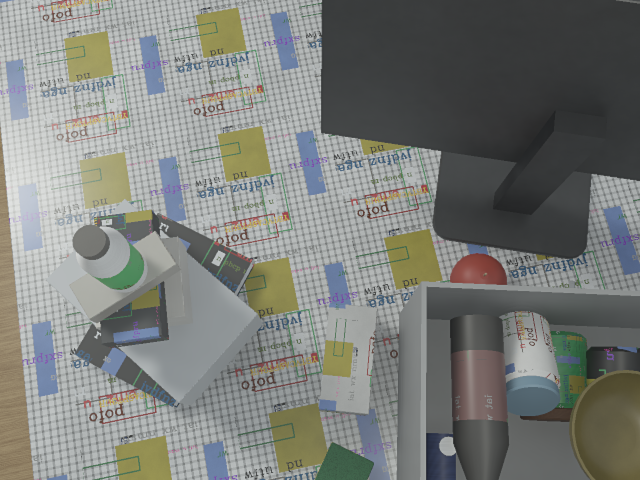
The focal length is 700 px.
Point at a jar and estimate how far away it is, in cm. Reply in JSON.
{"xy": [529, 364], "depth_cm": 78.8}
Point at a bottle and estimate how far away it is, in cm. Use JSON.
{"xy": [109, 258], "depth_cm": 64.9}
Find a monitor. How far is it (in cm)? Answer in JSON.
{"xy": [493, 106], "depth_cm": 76.8}
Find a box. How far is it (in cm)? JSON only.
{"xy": [112, 300], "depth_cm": 73.8}
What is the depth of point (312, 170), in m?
1.030
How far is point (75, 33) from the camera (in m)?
1.089
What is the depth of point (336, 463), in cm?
89.7
